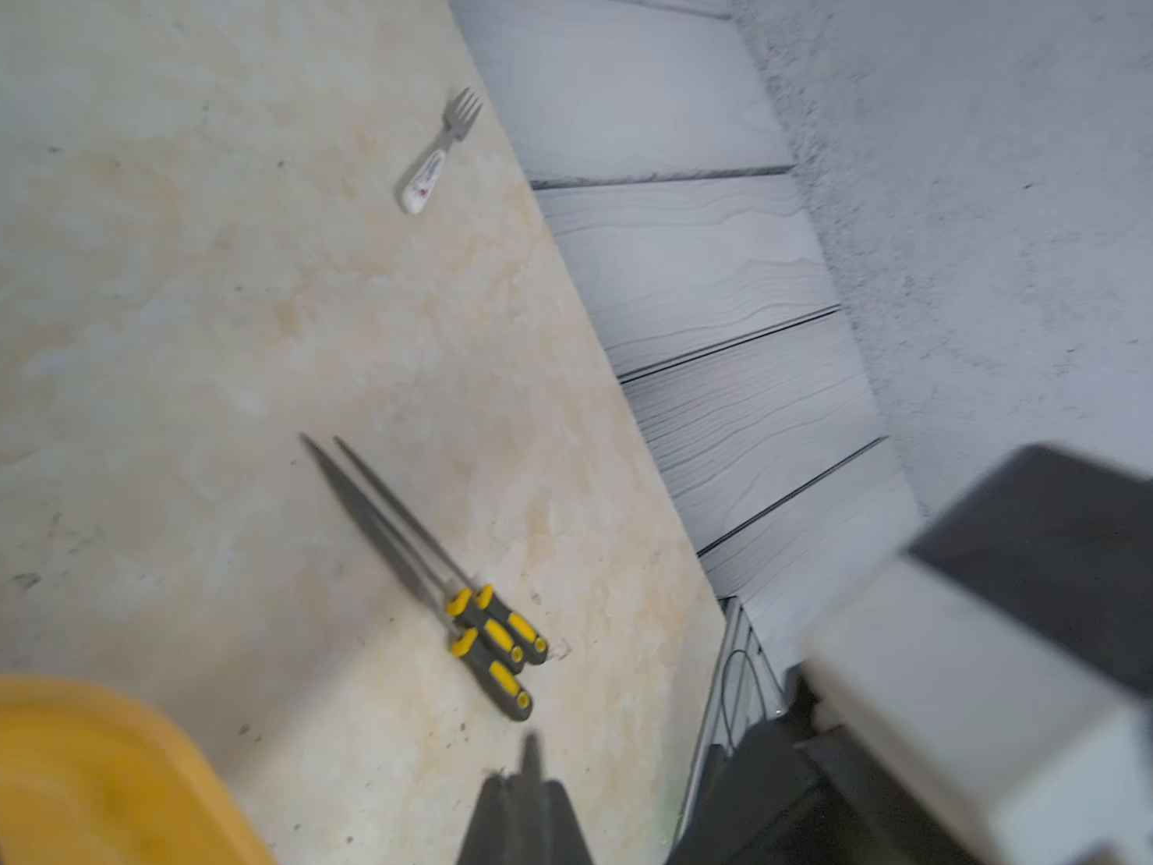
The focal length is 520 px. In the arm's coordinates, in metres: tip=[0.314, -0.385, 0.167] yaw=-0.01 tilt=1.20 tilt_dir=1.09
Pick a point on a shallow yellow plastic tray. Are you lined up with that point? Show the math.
Shallow yellow plastic tray: at (133, 852)
Going straight down, the gripper lands at: (502, 783)
Gap right in the picture ≈ -0.012 m
Gap up in the picture ≈ -0.015 m
Picture right, in the arm's axes = (cos(yaw), sin(yaw)) = (cos(-0.01), sin(-0.01)) = (1.000, -0.010)
Picture up, in the arm's axes = (-sin(yaw), cos(yaw)) = (0.010, 1.000)
Move = gap right · picture right + gap up · picture up = -0.012 · (1.000, -0.010) + (-0.015) · (0.010, 1.000) = (-0.012, -0.015) m
Goal = tip + move = (0.314, -0.385) + (-0.012, -0.015) = (0.302, -0.400) m
Distance to move = √((-0.012)² + (-0.015)²) = 0.019 m
Lined up (within 0.02 m)? 0.019 < 0.02, so yes
